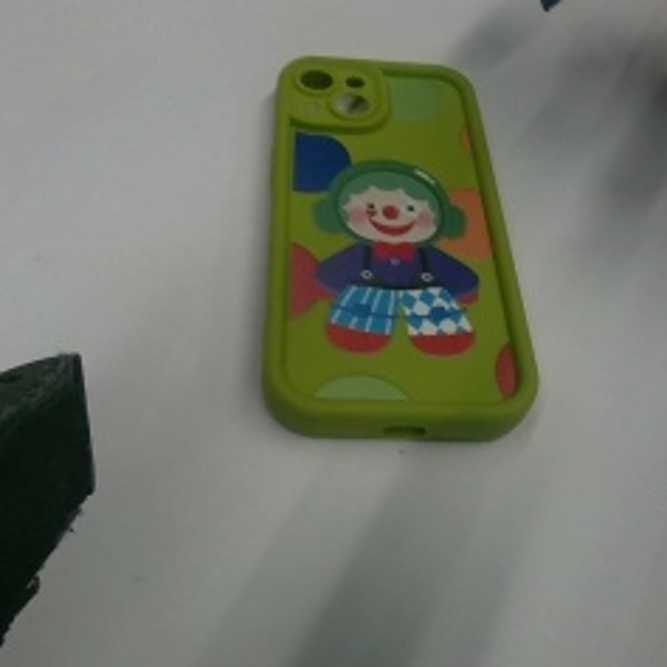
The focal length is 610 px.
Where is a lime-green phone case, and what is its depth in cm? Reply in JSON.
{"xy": [398, 353], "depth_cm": 16.9}
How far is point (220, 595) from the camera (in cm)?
14.4
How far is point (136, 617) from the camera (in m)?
0.140
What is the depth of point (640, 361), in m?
0.187
